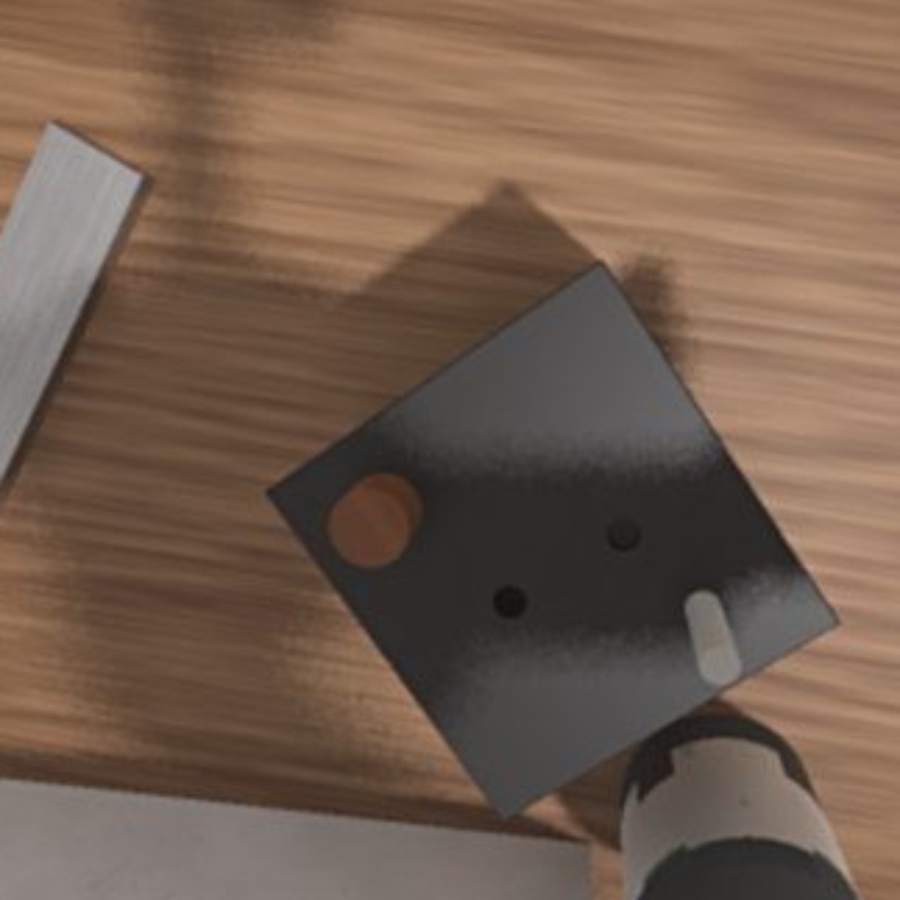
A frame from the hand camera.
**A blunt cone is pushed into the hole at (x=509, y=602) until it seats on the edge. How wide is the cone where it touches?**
About 0.6cm.

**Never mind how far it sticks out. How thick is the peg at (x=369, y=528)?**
About 1.3cm.

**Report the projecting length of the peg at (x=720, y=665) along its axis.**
About 2.6cm.

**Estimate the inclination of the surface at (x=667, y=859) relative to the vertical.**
About 0°.

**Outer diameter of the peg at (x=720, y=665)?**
About 0.6cm.

